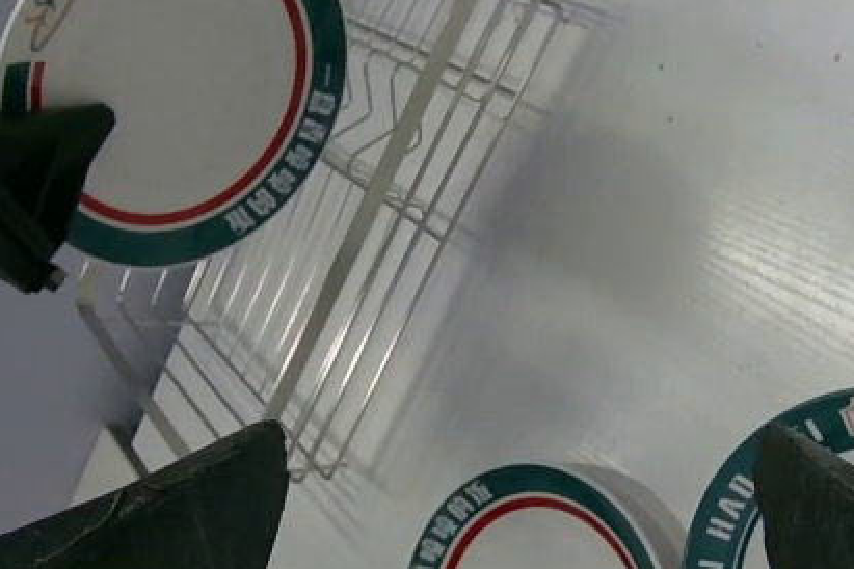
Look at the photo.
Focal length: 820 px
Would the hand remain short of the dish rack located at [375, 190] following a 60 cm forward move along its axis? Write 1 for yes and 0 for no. 0
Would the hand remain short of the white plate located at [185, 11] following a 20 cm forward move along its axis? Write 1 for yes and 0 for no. 1
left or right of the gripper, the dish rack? Left
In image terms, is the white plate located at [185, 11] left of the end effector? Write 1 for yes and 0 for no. 1
